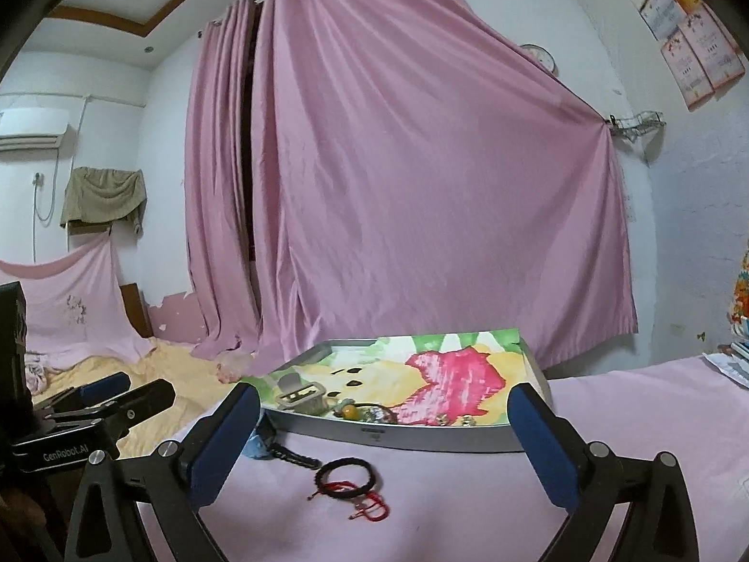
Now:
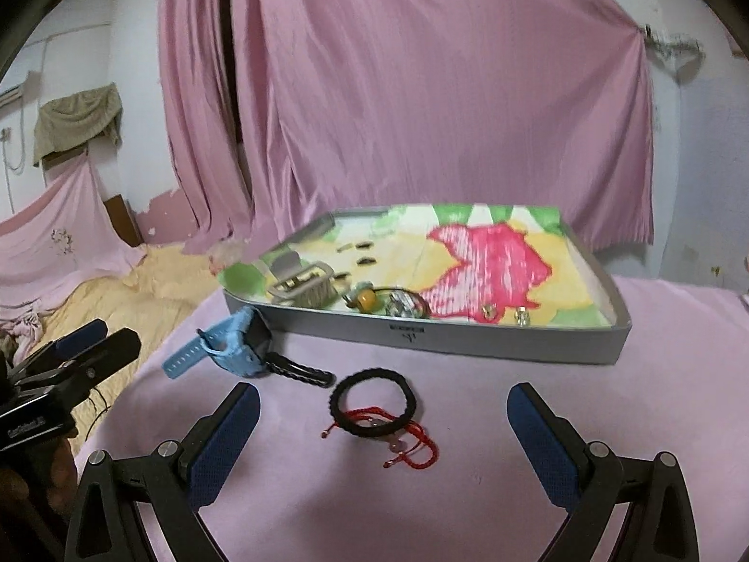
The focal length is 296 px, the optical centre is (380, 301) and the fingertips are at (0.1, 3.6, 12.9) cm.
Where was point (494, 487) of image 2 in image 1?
[429, 535]
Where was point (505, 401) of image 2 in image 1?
[446, 481]
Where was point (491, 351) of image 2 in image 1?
[439, 447]
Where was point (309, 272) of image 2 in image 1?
[308, 389]
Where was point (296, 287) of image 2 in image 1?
[296, 399]
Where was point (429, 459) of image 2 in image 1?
[382, 514]
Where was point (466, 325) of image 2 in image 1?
[421, 428]
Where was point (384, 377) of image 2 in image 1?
[356, 464]
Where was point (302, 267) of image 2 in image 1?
[302, 385]
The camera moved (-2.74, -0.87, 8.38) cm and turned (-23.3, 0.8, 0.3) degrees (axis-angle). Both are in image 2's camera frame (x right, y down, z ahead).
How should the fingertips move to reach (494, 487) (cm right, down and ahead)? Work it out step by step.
In image 1: (429, 535)
Lens distortion: too large to triangulate
Depth ≈ 12.1 cm
Right of the camera ≈ 5.8 cm
Down from the camera ≈ 9.5 cm
From the fingertips = (right, down, depth) − fingertips = (5.8, 9.5, 12.1) − (0.1, 3.6, 12.9) = (5.7, 5.9, -0.8) cm
Would the fingertips close on that exact spot? no
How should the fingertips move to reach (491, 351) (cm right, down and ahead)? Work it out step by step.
In image 1: (439, 447)
Lens distortion: significant, but it mostly cancels in the depth
With the camera's turn undone = (439, 447) rotated by (23.3, -0.8, -0.3) degrees = (429, 316)
Disparity in x = 429 − 491 = -62 px
Pixels from centre = 429 − 380 = 49 px
Depth = (focal length × move right − pixels from centre × move ahead) ÷ disparity = (296 × (-2.74) − 49 × 8.38) ÷ (-62) = (-811.04 − 410.62) ÷ (-62) = -1221.66 ÷ (-62) = 19.7 cm
Right of the camera ≈ 7.8 cm
Down from the camera ≈ 3.6 cm
From the fingertips = (right, down, depth) − fingertips = (7.8, 3.6, 19.7) − (0.1, 3.6, 12.9) = (7.7, 0.0, 6.8) cm
Would the fingertips close on that exact spot? no
